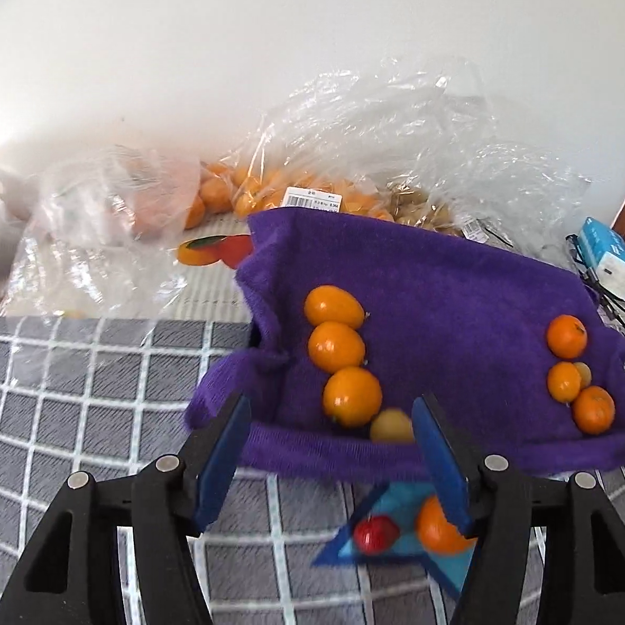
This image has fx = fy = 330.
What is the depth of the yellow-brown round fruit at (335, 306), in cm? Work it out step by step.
Real size ≈ 4.0 cm
Opposite edges: (304, 303), (363, 309)
Size in pixels = √((363 - 304)² + (309 - 303)²) = 59 px
Depth = focal length × real size / size in pixels = 330 × 4.0 / 59 = 22.4 cm
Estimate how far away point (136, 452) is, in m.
0.15
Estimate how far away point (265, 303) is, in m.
0.19
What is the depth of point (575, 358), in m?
0.25
